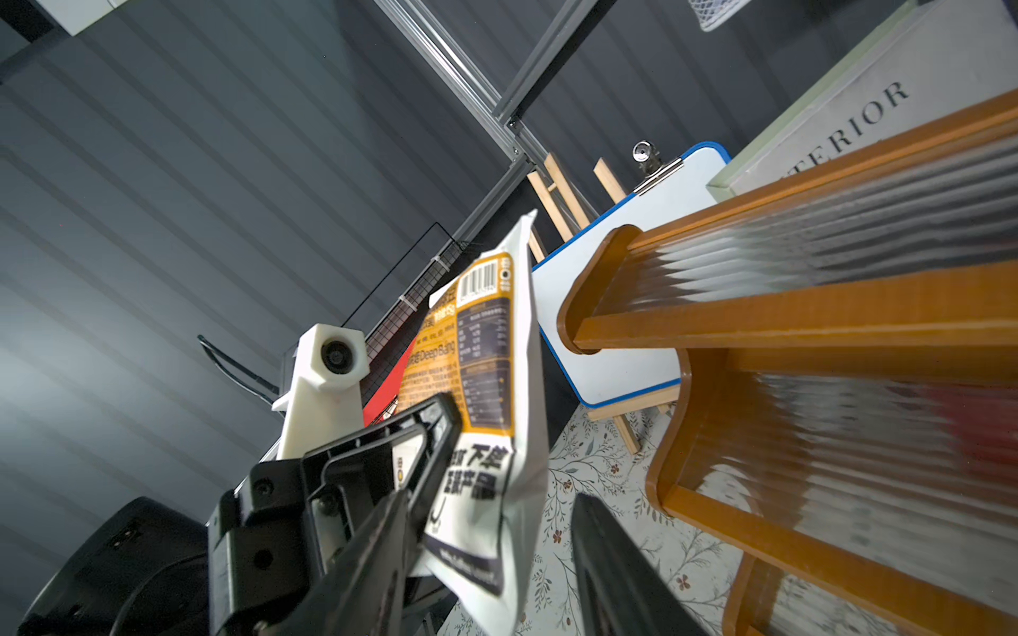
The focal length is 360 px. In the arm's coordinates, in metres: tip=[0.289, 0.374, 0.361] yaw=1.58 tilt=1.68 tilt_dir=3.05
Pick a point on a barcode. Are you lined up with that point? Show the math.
Barcode: at (479, 283)
Spot straight below the gripper: (495, 515)
Gap right in the picture ≈ 0.031 m (measured parallel to the ground, though from here the point appears left of the landing spot)
Gap up in the picture ≈ 0.031 m
Picture right, in the arm's axes = (cos(yaw), sin(yaw)) = (cos(1.58), sin(1.58)) = (-0.009, 1.000)
Picture up, in the arm's axes = (-sin(yaw), cos(yaw)) = (-1.000, -0.009)
Move = gap right × picture right + gap up × picture up = 0.031 × (-0.009, 1.000) + 0.031 × (-1.000, -0.009) = (-0.031, 0.031) m
New position = tip + move = (0.289, 0.374) + (-0.031, 0.031) = (0.258, 0.405) m
Distance to move = √((-0.031)² + 0.031²) = 0.044 m
Lined up (within 0.02 m)? 0.044 ≥ 0.02, so no
